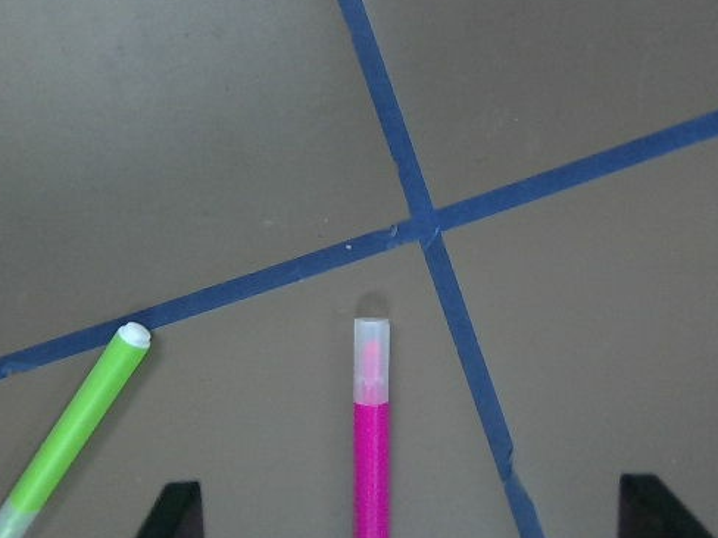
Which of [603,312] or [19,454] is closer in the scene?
[603,312]

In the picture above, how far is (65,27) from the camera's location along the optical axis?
308mm

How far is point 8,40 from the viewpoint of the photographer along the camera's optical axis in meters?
0.311

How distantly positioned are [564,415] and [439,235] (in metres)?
0.094

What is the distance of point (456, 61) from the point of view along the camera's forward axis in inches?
11.51

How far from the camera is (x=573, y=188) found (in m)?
0.291

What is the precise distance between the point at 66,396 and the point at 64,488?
44 millimetres

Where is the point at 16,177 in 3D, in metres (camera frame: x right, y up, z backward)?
(-0.158, 0.043, -0.314)

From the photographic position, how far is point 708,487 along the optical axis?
0.292 m

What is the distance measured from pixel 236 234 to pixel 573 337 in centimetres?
15.4

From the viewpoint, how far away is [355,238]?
30.1 centimetres

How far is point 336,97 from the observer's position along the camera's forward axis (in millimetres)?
298

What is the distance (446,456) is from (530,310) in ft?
0.241

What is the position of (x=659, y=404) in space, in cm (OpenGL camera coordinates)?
(12.8, -5.8, -29.3)

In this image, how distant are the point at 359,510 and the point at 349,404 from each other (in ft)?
0.147

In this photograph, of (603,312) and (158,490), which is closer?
(603,312)

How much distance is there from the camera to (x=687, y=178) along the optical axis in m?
0.286

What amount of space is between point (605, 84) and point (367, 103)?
101mm

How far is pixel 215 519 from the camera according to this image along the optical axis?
314mm

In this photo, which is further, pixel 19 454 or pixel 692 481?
pixel 19 454

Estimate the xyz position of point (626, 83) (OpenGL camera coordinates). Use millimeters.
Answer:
(112, 78, -286)
